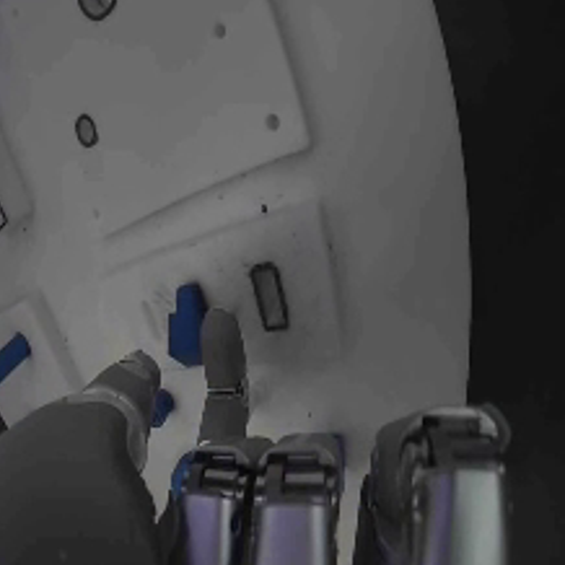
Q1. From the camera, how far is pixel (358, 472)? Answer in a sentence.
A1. The distance from the camera to pixel (358, 472) is 16.7 centimetres.

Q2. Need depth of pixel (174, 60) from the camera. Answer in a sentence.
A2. The camera's distance to pixel (174, 60) comes out to 12.1 centimetres.

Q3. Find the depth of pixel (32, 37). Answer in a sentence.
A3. The camera's distance to pixel (32, 37) comes out to 12.7 centimetres.

